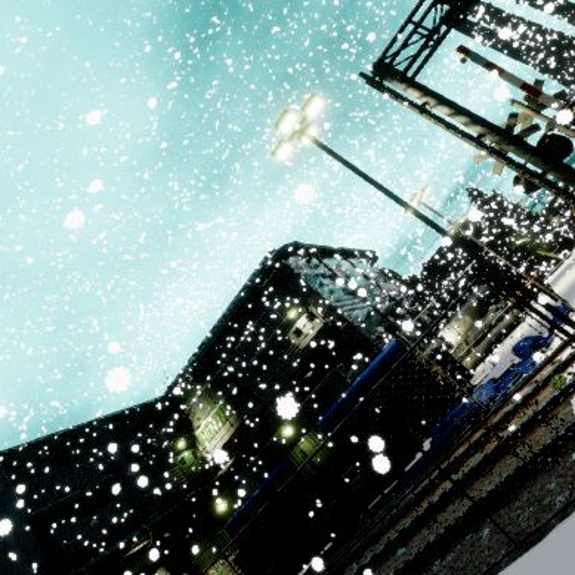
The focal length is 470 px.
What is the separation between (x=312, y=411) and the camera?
85.6 ft

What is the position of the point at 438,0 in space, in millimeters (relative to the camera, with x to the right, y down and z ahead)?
(4260, -8316, 13577)

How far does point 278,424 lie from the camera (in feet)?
109

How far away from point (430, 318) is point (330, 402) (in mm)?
28961

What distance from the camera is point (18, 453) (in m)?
27.9

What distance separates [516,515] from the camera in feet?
21.2

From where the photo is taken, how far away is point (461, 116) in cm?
1409

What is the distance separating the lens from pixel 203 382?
3867 centimetres

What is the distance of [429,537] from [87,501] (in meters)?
26.2

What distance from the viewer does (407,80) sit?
14.6 meters

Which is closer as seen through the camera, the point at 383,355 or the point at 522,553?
the point at 522,553

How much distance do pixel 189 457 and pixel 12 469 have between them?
44.6ft

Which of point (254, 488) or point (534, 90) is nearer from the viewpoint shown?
point (534, 90)

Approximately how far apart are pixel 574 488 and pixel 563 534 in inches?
26.1

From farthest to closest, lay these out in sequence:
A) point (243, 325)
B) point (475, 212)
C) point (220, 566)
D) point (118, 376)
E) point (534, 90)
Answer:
point (243, 325)
point (220, 566)
point (534, 90)
point (475, 212)
point (118, 376)

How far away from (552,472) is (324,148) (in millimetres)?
11483

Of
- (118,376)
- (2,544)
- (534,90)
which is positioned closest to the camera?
(118,376)

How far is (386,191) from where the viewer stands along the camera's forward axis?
48.8ft

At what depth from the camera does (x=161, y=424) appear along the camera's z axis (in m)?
38.0

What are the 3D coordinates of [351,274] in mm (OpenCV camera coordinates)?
(5632, -1562, 46682)

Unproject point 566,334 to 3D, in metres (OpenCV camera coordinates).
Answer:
(2.83, 0.43, 5.54)

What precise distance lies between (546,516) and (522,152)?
10.4m

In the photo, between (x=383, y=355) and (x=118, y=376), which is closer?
(x=118, y=376)
